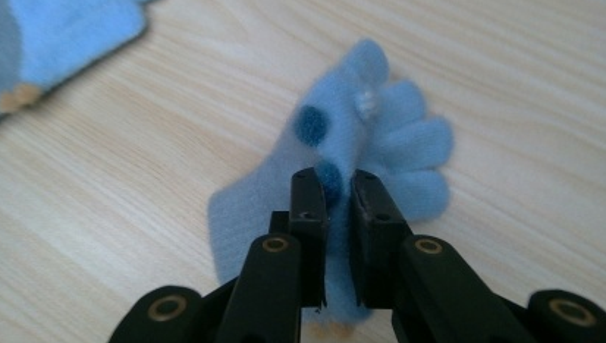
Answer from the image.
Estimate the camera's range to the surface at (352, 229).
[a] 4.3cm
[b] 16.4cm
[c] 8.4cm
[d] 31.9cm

[c] 8.4cm

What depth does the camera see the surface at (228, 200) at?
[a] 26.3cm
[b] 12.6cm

[b] 12.6cm

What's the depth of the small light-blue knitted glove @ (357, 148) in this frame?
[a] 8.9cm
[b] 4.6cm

[a] 8.9cm

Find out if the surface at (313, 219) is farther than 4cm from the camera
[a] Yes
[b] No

[a] Yes

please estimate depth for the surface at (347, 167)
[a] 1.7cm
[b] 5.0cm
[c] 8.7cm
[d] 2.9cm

[c] 8.7cm

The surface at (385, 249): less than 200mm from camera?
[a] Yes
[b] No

[a] Yes

